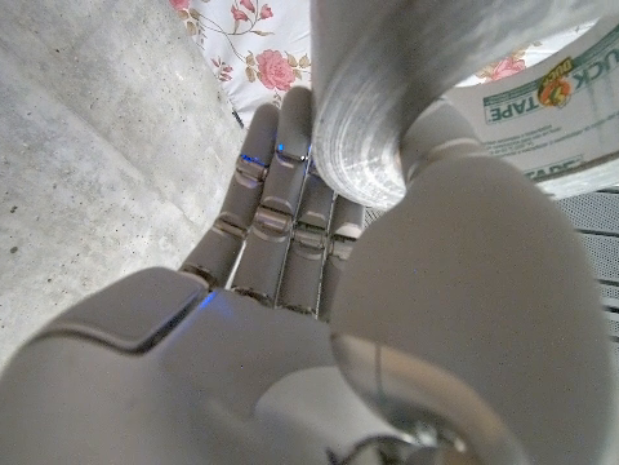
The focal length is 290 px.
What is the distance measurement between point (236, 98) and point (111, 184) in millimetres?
309

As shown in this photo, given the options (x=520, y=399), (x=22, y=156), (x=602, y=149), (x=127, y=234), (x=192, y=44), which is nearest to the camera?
(x=520, y=399)

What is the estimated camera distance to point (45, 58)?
0.45 meters

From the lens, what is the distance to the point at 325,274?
0.411 ft

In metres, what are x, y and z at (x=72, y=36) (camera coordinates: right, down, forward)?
(-0.385, -0.293, 0.480)

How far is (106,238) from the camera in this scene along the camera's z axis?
571 millimetres

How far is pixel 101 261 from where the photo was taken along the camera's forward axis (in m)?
0.56

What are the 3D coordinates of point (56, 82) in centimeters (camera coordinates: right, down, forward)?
(-40.0, -21.8, 46.3)

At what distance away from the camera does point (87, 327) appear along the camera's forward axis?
2.12 inches

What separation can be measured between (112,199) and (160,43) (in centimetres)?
33.5

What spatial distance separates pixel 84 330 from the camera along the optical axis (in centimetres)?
5.3

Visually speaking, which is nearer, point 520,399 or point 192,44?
point 520,399

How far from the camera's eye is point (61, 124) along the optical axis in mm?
477

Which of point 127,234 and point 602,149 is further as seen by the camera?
point 127,234

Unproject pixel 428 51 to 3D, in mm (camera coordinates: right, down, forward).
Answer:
(25, -35, 61)

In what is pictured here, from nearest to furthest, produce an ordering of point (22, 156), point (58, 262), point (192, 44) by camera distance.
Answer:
point (22, 156) < point (58, 262) < point (192, 44)

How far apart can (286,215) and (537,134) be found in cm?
10.5

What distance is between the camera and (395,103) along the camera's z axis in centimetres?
7.5

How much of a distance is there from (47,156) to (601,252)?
6.277 ft

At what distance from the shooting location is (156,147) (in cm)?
66.4

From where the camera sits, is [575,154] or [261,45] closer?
[575,154]

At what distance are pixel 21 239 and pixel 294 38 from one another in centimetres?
52.3

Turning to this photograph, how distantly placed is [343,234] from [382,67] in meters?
0.07
